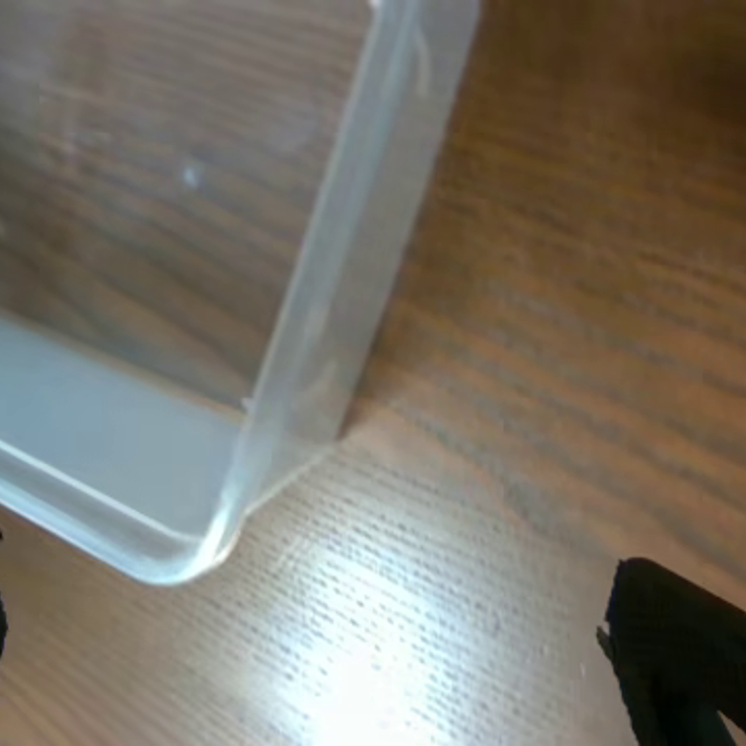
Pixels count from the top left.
[request] Find the gripper-frame vertical offset from the pointing axis to the container at column 30, row 216.
[reply] 0.012 metres up
[request] What lateral offset do the fingertips have to make up to be aligned with the container at column 30, row 216?
1. 0.115 metres to the right 2. 0.115 metres to the left
[reply] 2
[request] Moving forward 0.5 metres along where it's aimed, does the hand stay short of the container at column 30, row 216?
1. No 2. Yes
[reply] 1
